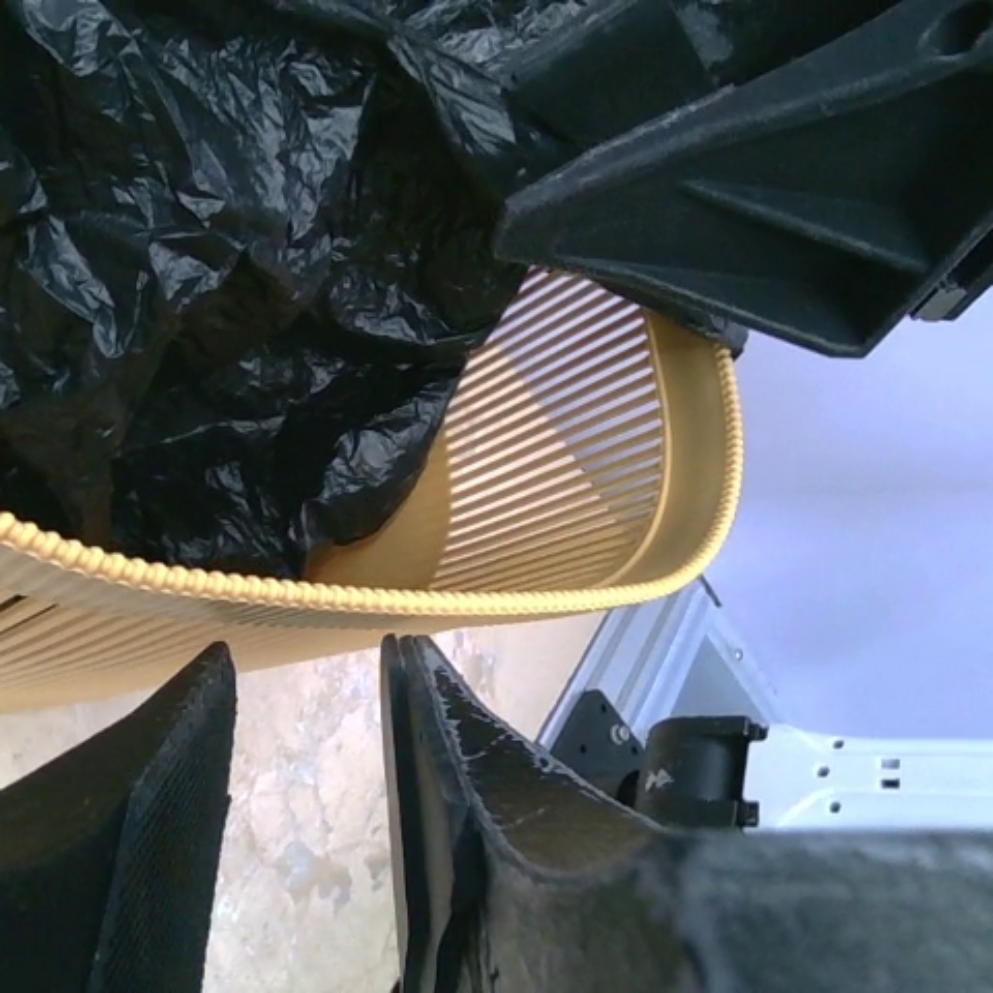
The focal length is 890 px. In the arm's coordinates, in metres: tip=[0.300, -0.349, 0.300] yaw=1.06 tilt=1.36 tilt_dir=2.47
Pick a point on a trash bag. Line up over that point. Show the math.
Trash bag: at (89, 226)
Going straight down, the gripper lands at: (322, 650)
Error right in the picture ≈ -0.046 m
Error up in the picture ≈ 0.076 m
Picture right, in the arm's axes = (cos(yaw), sin(yaw)) = (cos(1.06), sin(1.06)) = (0.489, 0.872)
Picture up, in the arm's axes = (-sin(yaw), cos(yaw)) = (-0.872, 0.489)
Move = error right × picture right + error up × picture up = -0.046 × (0.489, 0.872) + 0.076 × (-0.872, 0.489) = (-0.089, -0.003) m
Goal = tip + move = (0.300, -0.349) + (-0.089, -0.003) = (0.211, -0.352) m
Length of the move = √((-0.089)² + (-0.003)²) = 0.089 m
Lined up before the move (within 0.02 m)? 0.089 ≥ 0.02, so no
